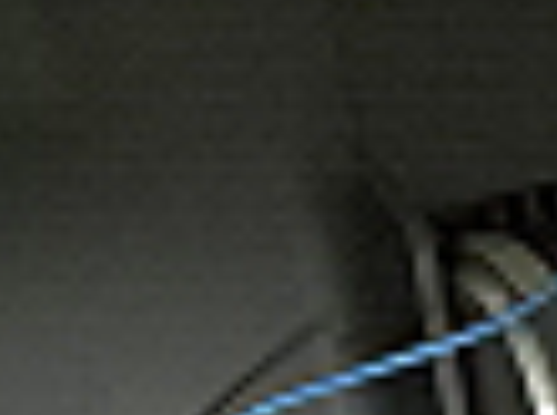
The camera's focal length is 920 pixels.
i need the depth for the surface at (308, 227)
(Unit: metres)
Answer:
0.41 metres
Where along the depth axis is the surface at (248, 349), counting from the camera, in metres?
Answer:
0.40 metres
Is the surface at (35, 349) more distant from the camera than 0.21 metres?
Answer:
Yes
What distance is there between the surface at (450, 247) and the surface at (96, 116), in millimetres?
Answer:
163 millimetres
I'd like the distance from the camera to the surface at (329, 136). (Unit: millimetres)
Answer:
422 millimetres
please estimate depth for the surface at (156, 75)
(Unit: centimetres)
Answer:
41 centimetres
